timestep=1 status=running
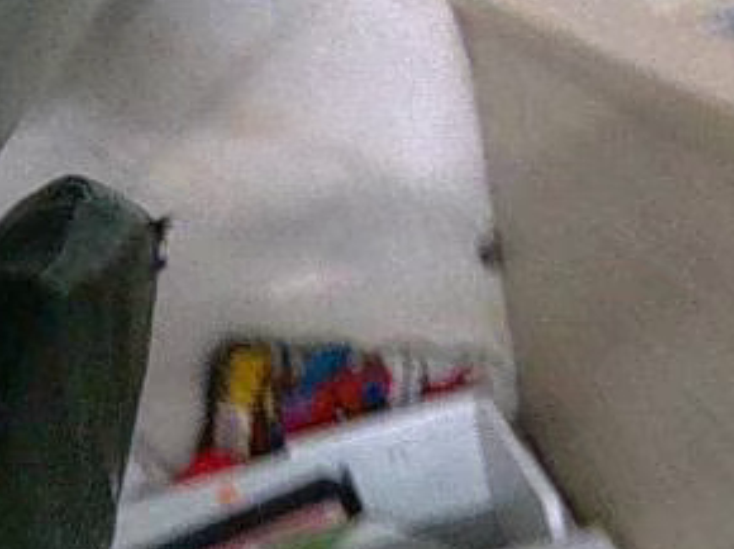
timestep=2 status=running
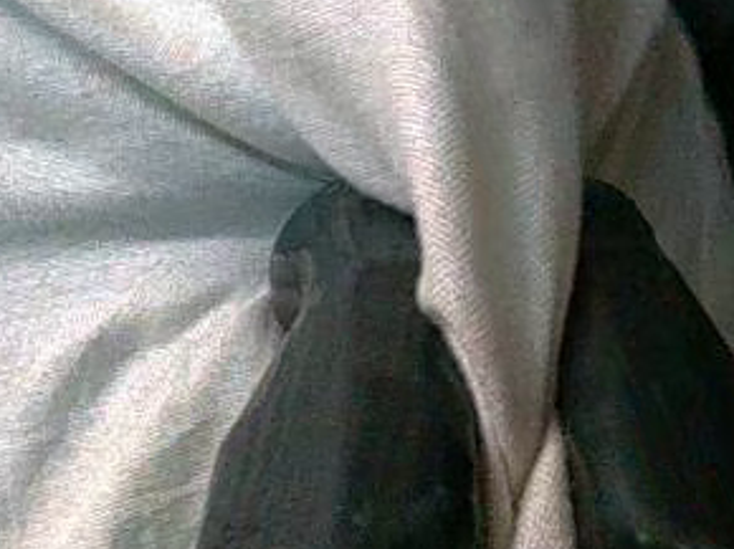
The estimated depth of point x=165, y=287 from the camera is 99 millimetres.
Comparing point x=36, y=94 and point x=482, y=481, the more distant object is point x=36, y=94.
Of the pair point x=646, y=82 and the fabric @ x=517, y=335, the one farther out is point x=646, y=82.
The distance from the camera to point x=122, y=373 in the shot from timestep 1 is 91 millimetres.
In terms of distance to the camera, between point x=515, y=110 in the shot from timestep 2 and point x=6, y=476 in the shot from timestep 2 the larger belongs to point x=6, y=476 in the shot from timestep 2.
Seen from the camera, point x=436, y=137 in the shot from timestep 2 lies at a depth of 71 millimetres.
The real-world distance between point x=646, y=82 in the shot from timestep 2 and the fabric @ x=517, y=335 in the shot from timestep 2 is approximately 81 millimetres.
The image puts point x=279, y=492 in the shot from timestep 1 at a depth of 653 millimetres.
